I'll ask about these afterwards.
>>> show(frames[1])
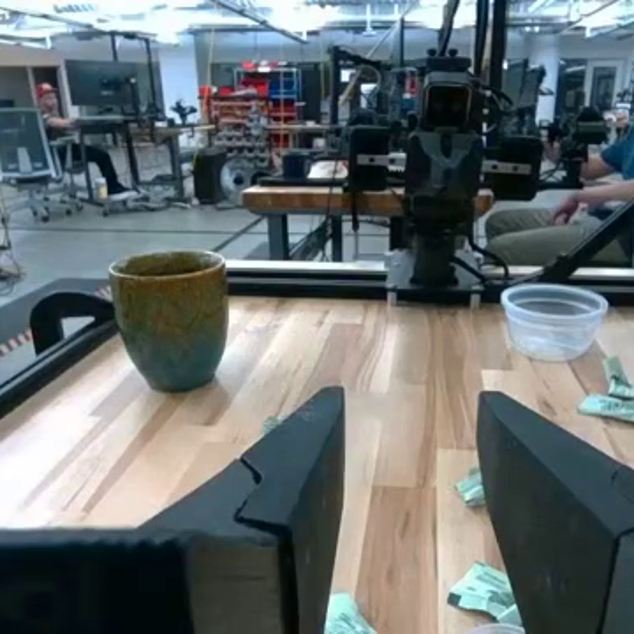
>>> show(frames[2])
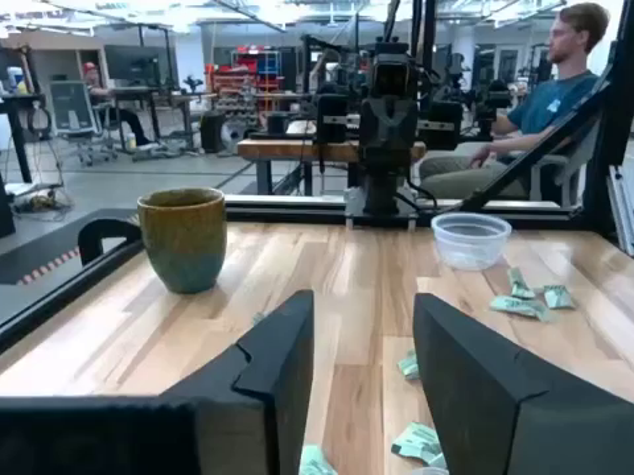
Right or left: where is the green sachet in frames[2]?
right
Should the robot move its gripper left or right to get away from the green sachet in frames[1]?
left
